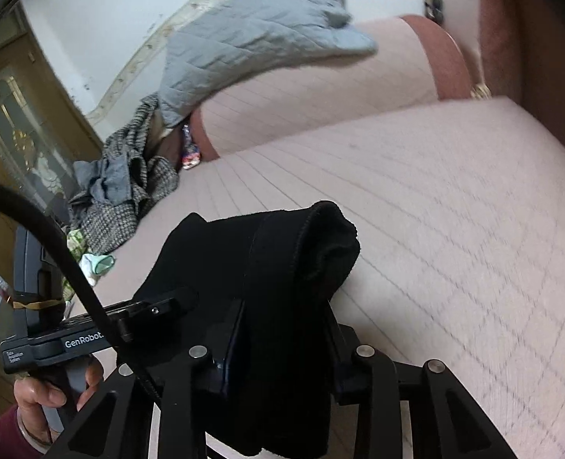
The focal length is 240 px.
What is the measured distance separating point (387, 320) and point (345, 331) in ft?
0.289

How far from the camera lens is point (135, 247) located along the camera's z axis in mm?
472

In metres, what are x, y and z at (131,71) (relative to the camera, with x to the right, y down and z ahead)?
(-0.728, -0.790, 0.805)

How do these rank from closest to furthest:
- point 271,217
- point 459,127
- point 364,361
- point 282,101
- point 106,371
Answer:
point 364,361
point 271,217
point 106,371
point 459,127
point 282,101

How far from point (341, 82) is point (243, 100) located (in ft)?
0.851

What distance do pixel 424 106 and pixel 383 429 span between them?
1.761 feet

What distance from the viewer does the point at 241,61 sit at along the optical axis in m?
0.482

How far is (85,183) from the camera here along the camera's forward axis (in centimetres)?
54.1

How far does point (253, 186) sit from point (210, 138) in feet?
1.193

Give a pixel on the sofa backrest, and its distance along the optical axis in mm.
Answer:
(314, 97), 495 mm

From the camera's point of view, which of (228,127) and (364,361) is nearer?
(364,361)

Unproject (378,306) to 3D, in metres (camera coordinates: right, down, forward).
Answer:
(0.074, 0.058, 0.168)

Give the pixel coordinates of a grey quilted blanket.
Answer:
(259, 34)

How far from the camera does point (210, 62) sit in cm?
50.0

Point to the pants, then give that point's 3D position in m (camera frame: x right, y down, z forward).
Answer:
[275, 272], at (-0.003, 0.020, 0.110)

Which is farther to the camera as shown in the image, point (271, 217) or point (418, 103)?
point (418, 103)

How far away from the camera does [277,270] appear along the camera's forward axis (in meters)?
0.110

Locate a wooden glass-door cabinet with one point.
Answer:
[10,132]

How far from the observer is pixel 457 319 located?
127mm

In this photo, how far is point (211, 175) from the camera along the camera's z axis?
56.8 cm

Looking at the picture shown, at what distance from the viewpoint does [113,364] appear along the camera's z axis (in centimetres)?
22.7
